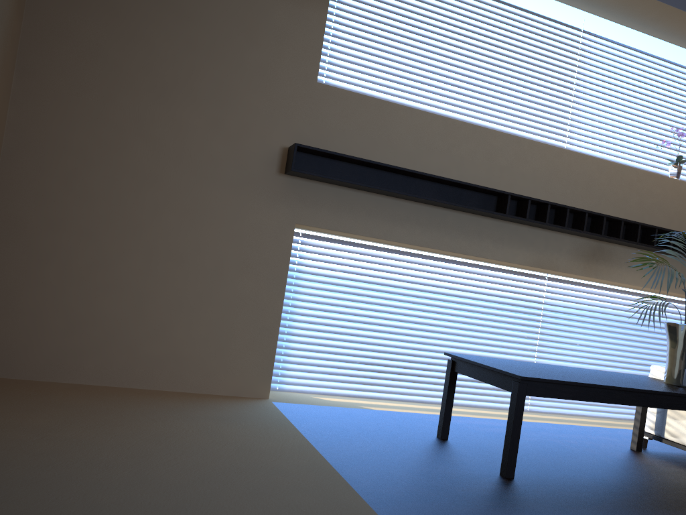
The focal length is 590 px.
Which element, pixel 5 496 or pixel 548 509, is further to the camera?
pixel 548 509

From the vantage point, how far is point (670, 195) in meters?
5.99

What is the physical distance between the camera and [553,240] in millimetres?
5533

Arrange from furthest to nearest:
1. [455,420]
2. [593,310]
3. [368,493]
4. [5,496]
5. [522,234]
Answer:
[593,310] → [522,234] → [455,420] → [368,493] → [5,496]

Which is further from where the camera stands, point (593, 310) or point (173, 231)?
point (593, 310)

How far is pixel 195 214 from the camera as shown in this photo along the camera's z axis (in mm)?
4443

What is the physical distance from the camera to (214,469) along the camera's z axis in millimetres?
2867

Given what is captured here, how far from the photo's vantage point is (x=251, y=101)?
4.56m

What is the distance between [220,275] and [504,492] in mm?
2516

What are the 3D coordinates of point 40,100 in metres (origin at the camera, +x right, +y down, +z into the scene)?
(-2.08, -1.18, 4.07)

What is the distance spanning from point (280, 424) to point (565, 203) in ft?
11.2

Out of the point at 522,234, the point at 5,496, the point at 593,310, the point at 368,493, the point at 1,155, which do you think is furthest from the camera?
the point at 593,310

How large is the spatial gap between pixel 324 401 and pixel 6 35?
3409 mm

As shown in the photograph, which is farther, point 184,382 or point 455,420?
point 455,420

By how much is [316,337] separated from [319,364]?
24cm

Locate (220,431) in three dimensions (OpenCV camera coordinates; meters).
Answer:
(-0.73, 0.94, 3.54)

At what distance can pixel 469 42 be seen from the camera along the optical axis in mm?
5573

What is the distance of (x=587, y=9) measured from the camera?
6.11 metres

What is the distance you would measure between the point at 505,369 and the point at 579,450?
1.35m

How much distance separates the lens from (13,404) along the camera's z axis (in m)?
3.45

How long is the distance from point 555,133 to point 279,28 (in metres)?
2.97

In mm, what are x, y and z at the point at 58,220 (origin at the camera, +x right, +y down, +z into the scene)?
(-1980, -363, 4134)

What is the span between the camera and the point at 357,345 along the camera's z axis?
17.4 ft
